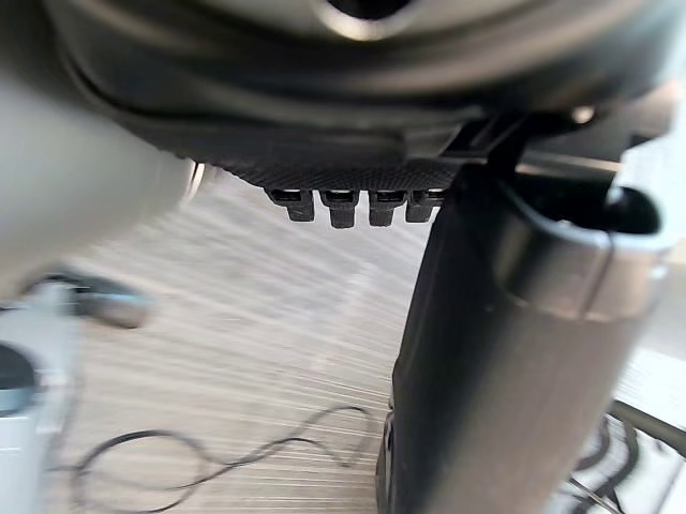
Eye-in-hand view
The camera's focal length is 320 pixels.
the spot at (127, 366) observed depth	596 millimetres
the spot at (182, 251) z-depth	591 millimetres
farther target (the spot at (79, 181), the spot at (236, 378))	The spot at (236, 378)
the spot at (94, 18) depth estimate	39 millimetres
the spot at (328, 367) farther than the spot at (155, 351) by	207 millimetres
distance the spot at (236, 378) to the spot at (328, 367)	224 millimetres
